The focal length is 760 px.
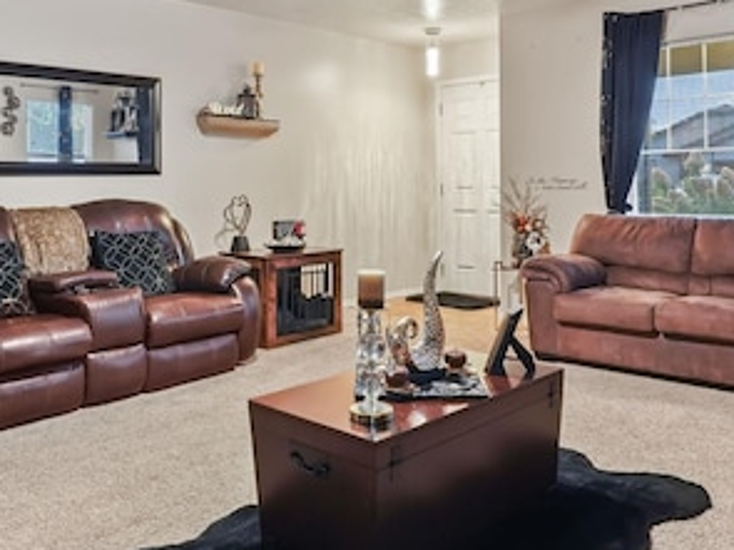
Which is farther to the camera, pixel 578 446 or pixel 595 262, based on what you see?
pixel 595 262

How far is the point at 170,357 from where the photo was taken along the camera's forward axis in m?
4.40

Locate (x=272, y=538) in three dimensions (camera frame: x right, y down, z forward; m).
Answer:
(-0.30, 0.80, 2.47)

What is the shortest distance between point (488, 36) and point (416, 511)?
5904 millimetres

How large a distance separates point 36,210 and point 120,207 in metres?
0.55

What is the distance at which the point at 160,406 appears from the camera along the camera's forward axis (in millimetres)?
4085

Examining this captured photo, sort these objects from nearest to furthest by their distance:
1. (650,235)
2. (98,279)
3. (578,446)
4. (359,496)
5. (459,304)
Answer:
1. (359,496)
2. (578,446)
3. (98,279)
4. (650,235)
5. (459,304)

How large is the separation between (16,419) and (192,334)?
106 cm

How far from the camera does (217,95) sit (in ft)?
19.4

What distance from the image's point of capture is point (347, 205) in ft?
23.3

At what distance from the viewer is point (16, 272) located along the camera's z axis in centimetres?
415

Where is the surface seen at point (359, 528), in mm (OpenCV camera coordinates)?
(-24, 680, 2178)

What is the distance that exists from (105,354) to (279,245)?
1.95 m

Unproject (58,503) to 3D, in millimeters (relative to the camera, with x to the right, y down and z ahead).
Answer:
(-1133, 822, 2876)

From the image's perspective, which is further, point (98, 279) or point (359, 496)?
point (98, 279)

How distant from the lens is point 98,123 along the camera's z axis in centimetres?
517

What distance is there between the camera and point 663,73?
5523 millimetres

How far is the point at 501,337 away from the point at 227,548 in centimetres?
118

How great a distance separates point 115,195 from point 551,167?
3.37m

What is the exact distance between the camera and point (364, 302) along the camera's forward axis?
250 cm

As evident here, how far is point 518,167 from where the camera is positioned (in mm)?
6331

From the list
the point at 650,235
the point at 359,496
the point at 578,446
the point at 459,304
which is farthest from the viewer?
the point at 459,304

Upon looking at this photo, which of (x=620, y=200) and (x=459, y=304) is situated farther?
(x=459, y=304)
